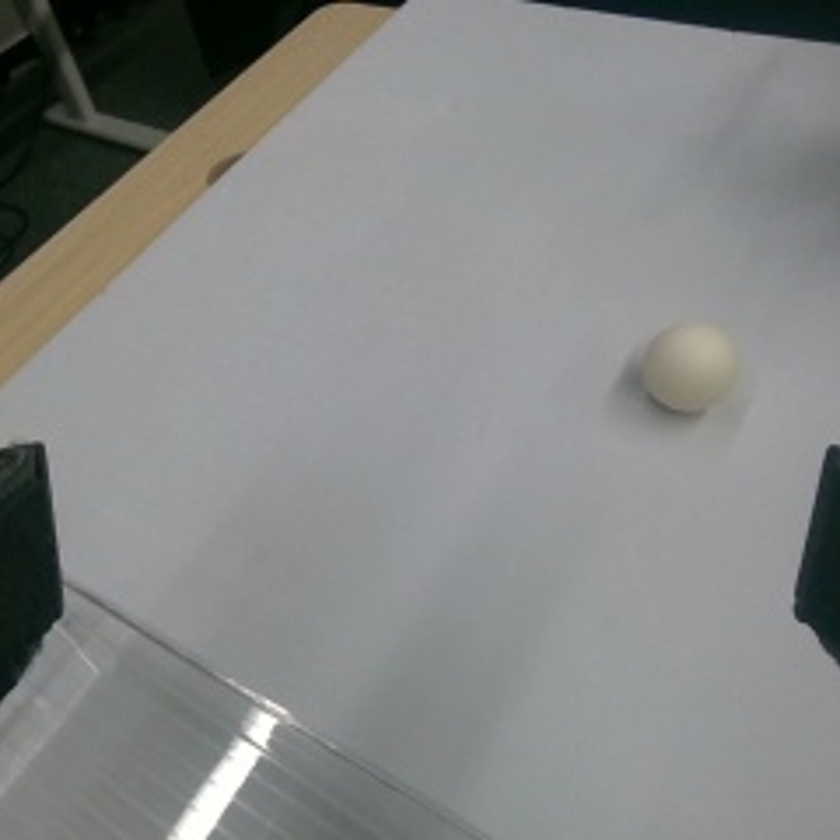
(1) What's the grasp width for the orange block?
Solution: Can't see any orange block.
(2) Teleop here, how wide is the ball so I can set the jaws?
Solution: 0.041 m.
